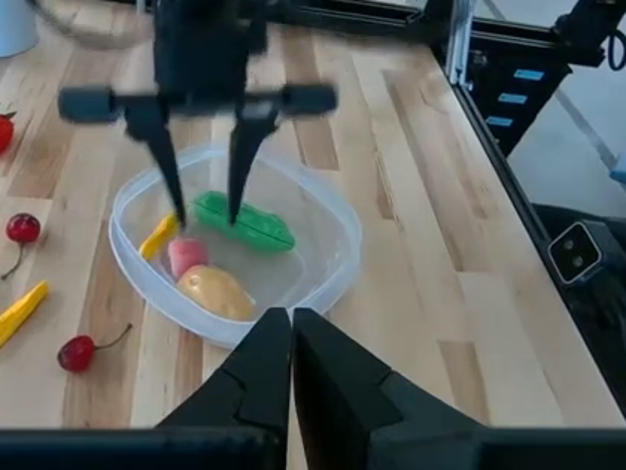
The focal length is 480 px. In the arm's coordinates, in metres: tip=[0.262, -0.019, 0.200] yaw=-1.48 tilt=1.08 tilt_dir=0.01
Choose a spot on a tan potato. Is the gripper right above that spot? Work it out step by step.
Tan potato: at (218, 291)
Spot straight below the gripper: below the picture
Offset right in the picture ≈ -0.009 m
Offset up in the picture ≈ 0.150 m
Picture right, in the arm's axes = (cos(yaw), sin(yaw)) = (cos(-1.48), sin(-1.48)) = (0.091, -0.996)
Picture up, in the arm's axes = (-sin(yaw), cos(yaw)) = (0.996, 0.091)
Move = offset right × picture right + offset up × picture up = -0.009 × (0.091, -0.996) + 0.150 × (0.996, 0.091) = (0.149, 0.023) m
Target = tip + move = (0.262, -0.019) + (0.149, 0.023) = (0.411, 0.004) m
Length of the move = √(0.149² + 0.023²) = 0.151 m
Lined up (within 0.02 m)? 0.151 ≥ 0.02, so no
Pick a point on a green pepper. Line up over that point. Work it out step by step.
Green pepper: at (249, 224)
Spot straight below the gripper: below the picture
Offset right in the picture ≈ 0.013 m
Offset up in the picture ≈ 0.217 m
Picture right, in the arm's axes = (cos(yaw), sin(yaw)) = (cos(-1.48), sin(-1.48)) = (0.091, -0.996)
Picture up, in the arm's axes = (-sin(yaw), cos(yaw)) = (0.996, 0.091)
Move = offset right × picture right + offset up × picture up = 0.013 × (0.091, -0.996) + 0.217 × (0.996, 0.091) = (0.217, 0.007) m
Target = tip + move = (0.262, -0.019) + (0.217, 0.007) = (0.479, -0.012) m
Length of the move = √(0.217² + 0.007²) = 0.217 m
Already lined up (within 0.02 m)? 0.217 ≥ 0.02, so no
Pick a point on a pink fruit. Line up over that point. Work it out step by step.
Pink fruit: at (187, 255)
Spot straight below the gripper: below the picture
Offset right in the picture ≈ -0.034 m
Offset up in the picture ≈ 0.187 m
Picture right, in the arm's axes = (cos(yaw), sin(yaw)) = (cos(-1.48), sin(-1.48)) = (0.091, -0.996)
Picture up, in the arm's axes = (-sin(yaw), cos(yaw)) = (0.996, 0.091)
Move = offset right × picture right + offset up × picture up = -0.034 × (0.091, -0.996) + 0.187 × (0.996, 0.091) = (0.183, 0.051) m
Target = tip + move = (0.262, -0.019) + (0.183, 0.051) = (0.445, 0.032) m
Length of the move = √(0.183² + 0.051²) = 0.190 m
Already lined up (within 0.02 m)? 0.190 ≥ 0.02, so no
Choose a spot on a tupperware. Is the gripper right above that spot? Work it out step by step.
Tupperware: at (333, 221)
Spot straight below the gripper: below the picture
Offset right in the picture ≈ 0.091 m
Offset up in the picture ≈ 0.249 m
Picture right, in the arm's axes = (cos(yaw), sin(yaw)) = (cos(-1.48), sin(-1.48)) = (0.091, -0.996)
Picture up, in the arm's axes = (-sin(yaw), cos(yaw)) = (0.996, 0.091)
Move = offset right × picture right + offset up × picture up = 0.091 × (0.091, -0.996) + 0.249 × (0.996, 0.091) = (0.256, -0.068) m
Target = tip + move = (0.262, -0.019) + (0.256, -0.068) = (0.518, -0.087) m
Length of the move = √(0.256² + (-0.068)²) = 0.265 m
Lined up (within 0.02 m)? 0.265 ≥ 0.02, so no
